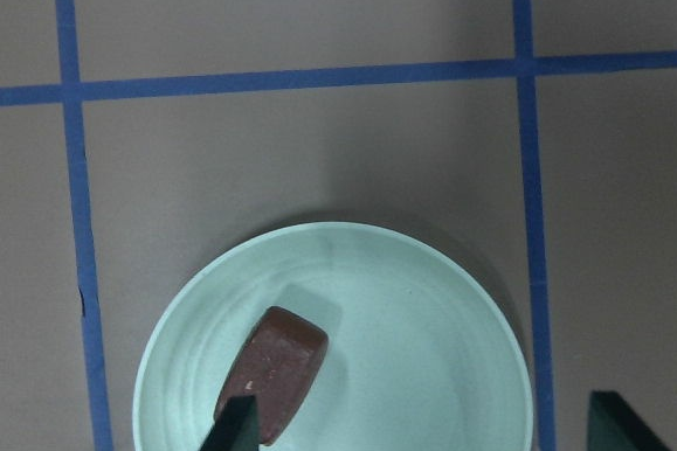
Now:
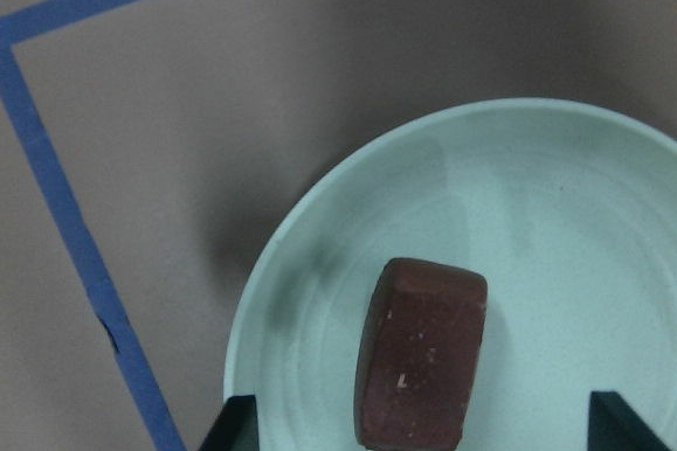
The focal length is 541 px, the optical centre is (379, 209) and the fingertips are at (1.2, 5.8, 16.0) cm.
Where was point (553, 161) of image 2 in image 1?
[407, 273]
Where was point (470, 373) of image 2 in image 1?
[299, 395]
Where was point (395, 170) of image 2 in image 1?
[297, 249]
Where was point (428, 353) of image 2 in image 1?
[270, 372]
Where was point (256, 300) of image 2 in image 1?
[180, 308]
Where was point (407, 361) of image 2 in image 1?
[256, 374]
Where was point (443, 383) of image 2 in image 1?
[276, 395]
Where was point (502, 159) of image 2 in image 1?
[373, 262]
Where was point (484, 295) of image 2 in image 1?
[325, 348]
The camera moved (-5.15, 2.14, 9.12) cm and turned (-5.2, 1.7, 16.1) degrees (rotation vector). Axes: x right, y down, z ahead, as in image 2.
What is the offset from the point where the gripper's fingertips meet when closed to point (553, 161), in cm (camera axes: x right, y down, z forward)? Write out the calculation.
In image 1: (407, 273)
Lens distortion: small
Without the rotation = (407, 273) rotated by (5.2, -1.7, -16.1) degrees = (401, 216)
Shift in x = 401 - 553 = -152 px
Pixels from centre = 401 - 379 = 22 px
Depth = (focal length * move right - pixels from centre * move ahead) / shift = (541 * (-5.15) - 22 * 9.12) / (-152) = (-2786.15 - 200.64) / (-152) = -2986.79 / (-152) = 19.6 cm
Right of the camera = (x - centre x) * depth / focal length = (553 - 379) * 19.6 / 541 = 6.3 cm
Down from the camera = (y - centre y) * depth / focal length = (161 - 209) * 19.6 / 541 = -1.7 cm
From the fingertips = (right, down, depth) - fingertips = (6.3, -1.7, 19.6) - (1.2, 5.8, 16.0) = (5.1, -7.5, 3.6) cm
Between the fingers? no
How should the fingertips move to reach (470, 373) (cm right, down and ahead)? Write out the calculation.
In image 1: (299, 395)
Lens distortion: small
Without the rotation = (299, 395) rotated by (5.2, -1.7, -16.1) degrees = (332, 359)
Shift in x = 332 - 470 = -138 px
Pixels from centre = 332 - 379 = -47 px
Depth = (focal length * move right - pixels from centre * move ahead) / shift = (541 * (-5.15) - (-47) * 9.12) / (-138) = (-2786.15 - (-428.64)) / (-138) = -2357.51 / (-138) = 17.1 cm
Right of the camera = (x - centre x) * depth / focal length = (470 - 379) * 17.1 / 541 = 2.9 cm
Down from the camera = (y - centre y) * depth / focal length = (373 - 209) * 17.1 / 541 = 5.2 cm
From the fingertips = (right, down, depth) - fingertips = (2.9, 5.2, 17.1) - (1.2, 5.8, 16.0) = (1.7, -0.6, 1.1) cm
Between the fingers? maybe
